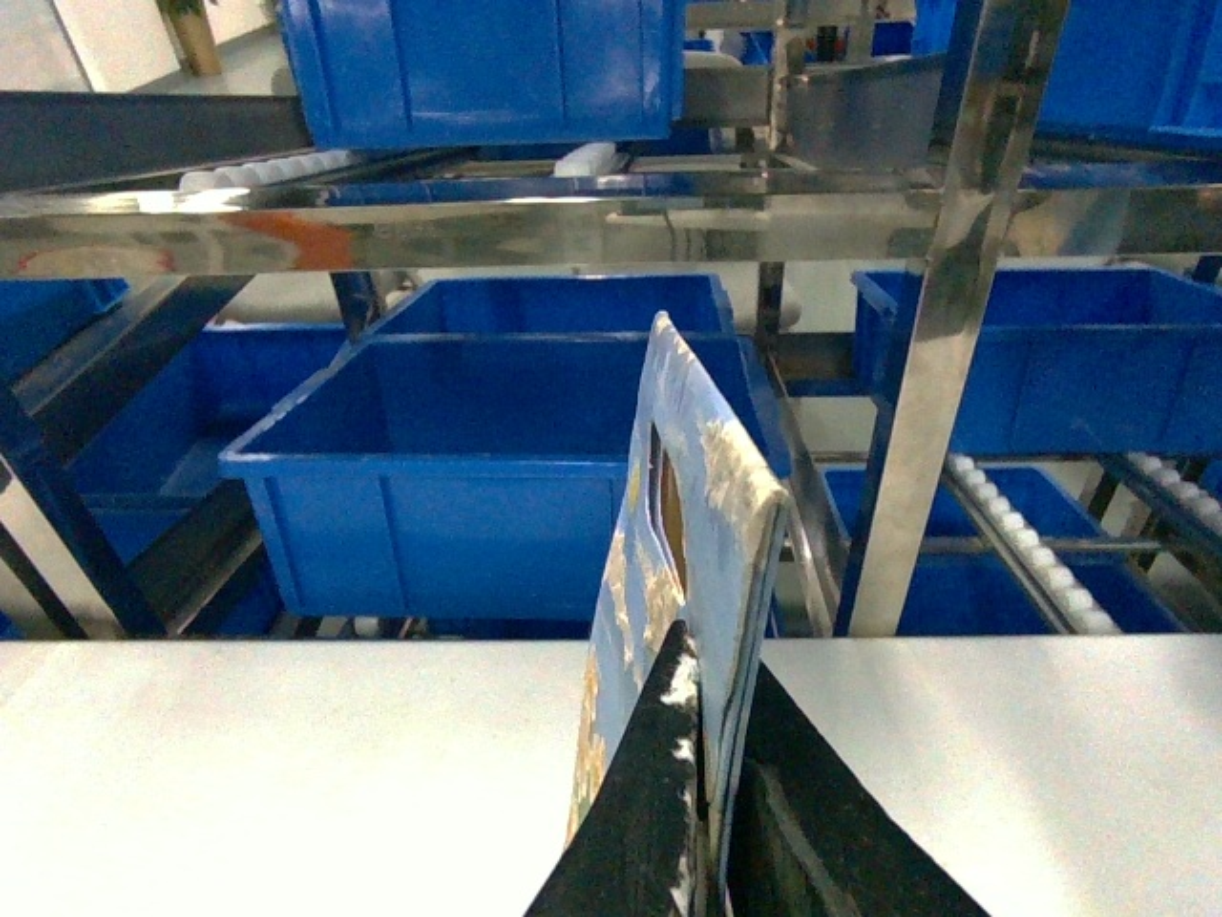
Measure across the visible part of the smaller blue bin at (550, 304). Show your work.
Real span ≈ 47.0 cm
Edge pixels: (400, 304), (730, 304)
Span in the image = 730 - 400 = 330 px
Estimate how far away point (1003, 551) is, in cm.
82.4
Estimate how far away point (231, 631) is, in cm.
79.9
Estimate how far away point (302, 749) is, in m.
0.553
